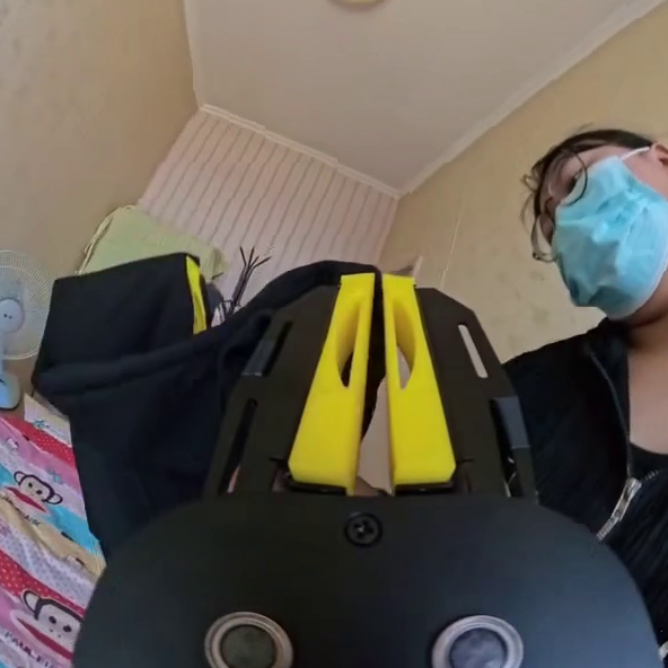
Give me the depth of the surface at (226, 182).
2.62 meters
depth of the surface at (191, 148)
2.50 meters
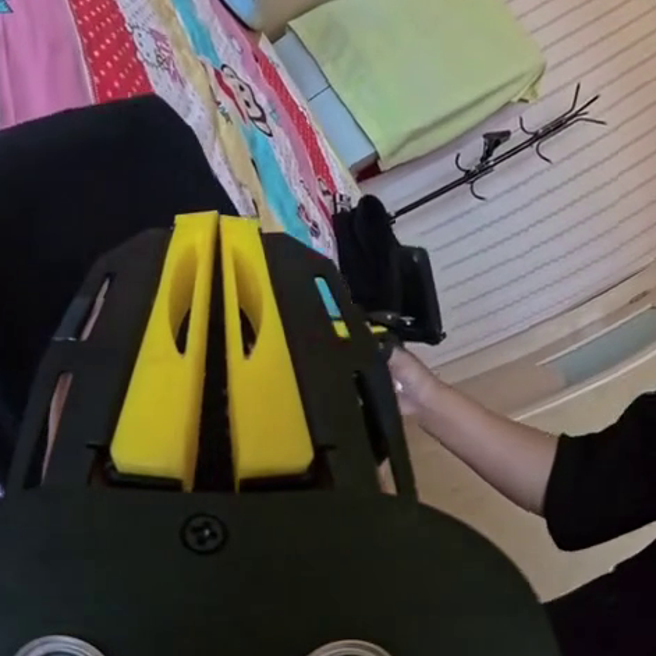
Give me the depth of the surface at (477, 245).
2.46 meters
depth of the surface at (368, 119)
1.92 meters
